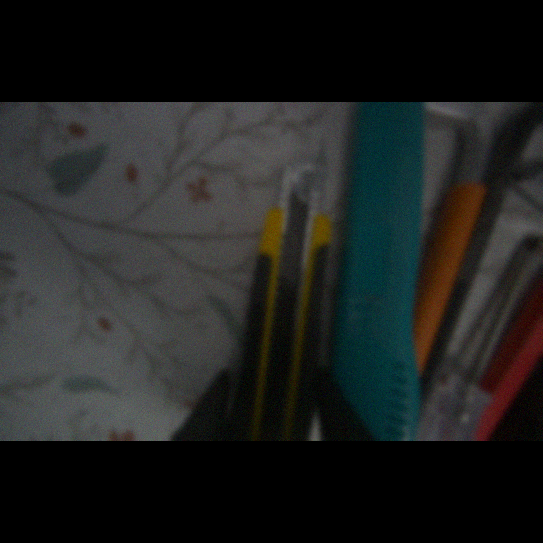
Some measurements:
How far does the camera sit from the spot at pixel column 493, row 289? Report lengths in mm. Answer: 92 millimetres
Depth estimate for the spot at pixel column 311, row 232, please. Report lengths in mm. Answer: 83 millimetres
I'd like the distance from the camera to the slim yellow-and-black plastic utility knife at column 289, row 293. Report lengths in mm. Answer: 84 millimetres
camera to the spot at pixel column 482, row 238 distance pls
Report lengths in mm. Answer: 84 millimetres
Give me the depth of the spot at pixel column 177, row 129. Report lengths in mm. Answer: 88 millimetres
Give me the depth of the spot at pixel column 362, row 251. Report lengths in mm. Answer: 77 millimetres
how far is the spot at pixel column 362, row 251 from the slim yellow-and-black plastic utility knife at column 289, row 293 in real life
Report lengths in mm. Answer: 34 millimetres
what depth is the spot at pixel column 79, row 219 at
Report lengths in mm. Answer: 93 millimetres
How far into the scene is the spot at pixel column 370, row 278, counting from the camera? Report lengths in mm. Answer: 75 millimetres
